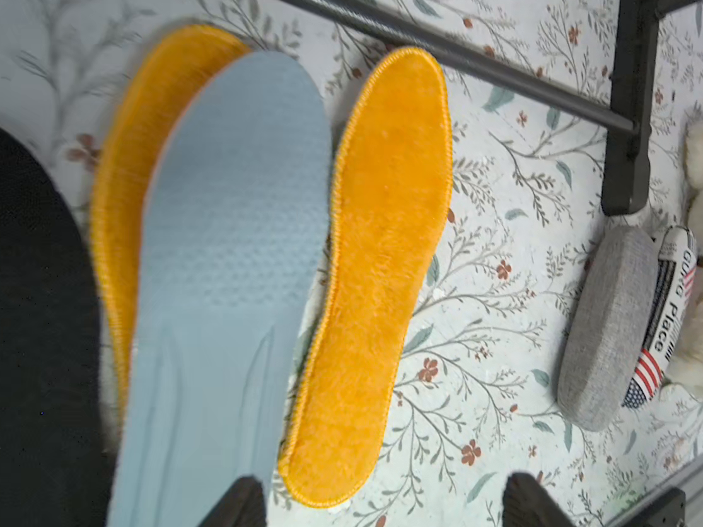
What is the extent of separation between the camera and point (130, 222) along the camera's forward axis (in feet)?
0.599

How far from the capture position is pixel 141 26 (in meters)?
0.182

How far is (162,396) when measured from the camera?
0.601 feet

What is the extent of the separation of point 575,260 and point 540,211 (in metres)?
0.057

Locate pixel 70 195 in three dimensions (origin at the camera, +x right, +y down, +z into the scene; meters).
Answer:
(-0.107, -0.025, 0.177)

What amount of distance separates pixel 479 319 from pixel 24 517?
0.237 m

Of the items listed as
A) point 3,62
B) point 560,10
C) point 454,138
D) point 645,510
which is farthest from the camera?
point 645,510

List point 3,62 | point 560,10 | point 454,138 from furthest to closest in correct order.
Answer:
1. point 560,10
2. point 454,138
3. point 3,62

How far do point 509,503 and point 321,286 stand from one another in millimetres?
155

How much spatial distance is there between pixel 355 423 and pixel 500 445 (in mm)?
127

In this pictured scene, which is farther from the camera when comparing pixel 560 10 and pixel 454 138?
pixel 560 10

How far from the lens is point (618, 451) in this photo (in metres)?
0.371

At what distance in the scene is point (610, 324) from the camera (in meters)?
0.305

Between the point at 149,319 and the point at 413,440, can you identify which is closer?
the point at 149,319

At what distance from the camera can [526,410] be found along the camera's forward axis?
30.4 cm

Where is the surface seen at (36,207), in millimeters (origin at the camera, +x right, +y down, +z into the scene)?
(-114, -19, 168)

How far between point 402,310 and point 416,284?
0.017 metres

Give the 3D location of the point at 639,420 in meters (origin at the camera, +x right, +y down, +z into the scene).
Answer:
(0.282, 0.144, 0.387)

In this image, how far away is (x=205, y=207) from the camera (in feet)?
0.622

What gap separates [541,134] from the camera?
28.8 centimetres

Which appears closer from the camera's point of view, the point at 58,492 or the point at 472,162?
the point at 58,492

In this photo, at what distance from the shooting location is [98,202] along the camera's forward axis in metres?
0.177

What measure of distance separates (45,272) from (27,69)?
7.0 centimetres
